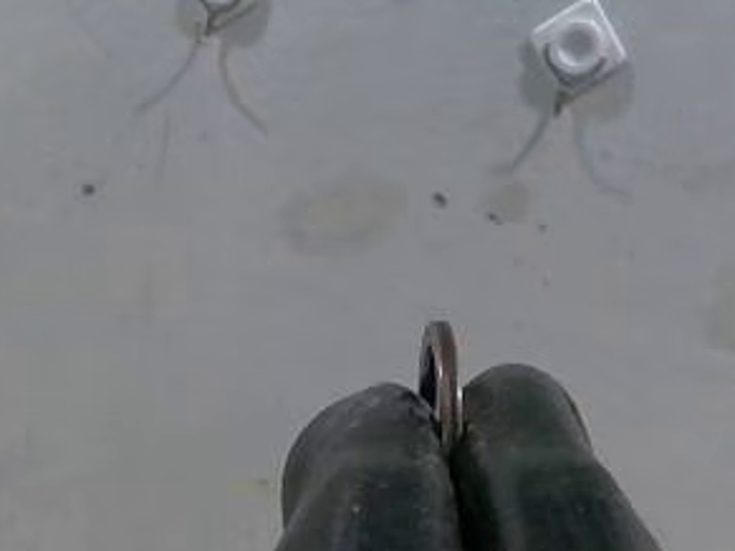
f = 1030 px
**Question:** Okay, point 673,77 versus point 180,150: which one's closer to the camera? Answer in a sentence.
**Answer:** Between point 673,77 and point 180,150, the one that comes first in depth is point 673,77.

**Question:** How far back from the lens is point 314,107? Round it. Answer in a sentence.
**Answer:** Point 314,107 appears at a camera distance of 65 centimetres.

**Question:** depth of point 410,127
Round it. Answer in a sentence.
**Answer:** Point 410,127 appears at a camera distance of 63 centimetres.

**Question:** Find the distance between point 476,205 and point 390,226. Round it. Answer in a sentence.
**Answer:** The direct distance between point 476,205 and point 390,226 works out to 6 centimetres.

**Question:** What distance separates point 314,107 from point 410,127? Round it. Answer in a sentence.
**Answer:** From point 314,107 to point 410,127 it is 6 centimetres.

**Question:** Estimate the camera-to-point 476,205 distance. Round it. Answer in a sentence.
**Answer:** From the viewpoint of this photo, point 476,205 is 62 centimetres away.

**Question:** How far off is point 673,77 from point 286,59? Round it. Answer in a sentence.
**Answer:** The 3D distance between point 286,59 and point 673,77 comes to 23 centimetres.

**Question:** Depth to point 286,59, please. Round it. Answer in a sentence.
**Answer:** Point 286,59 appears at a camera distance of 65 centimetres.

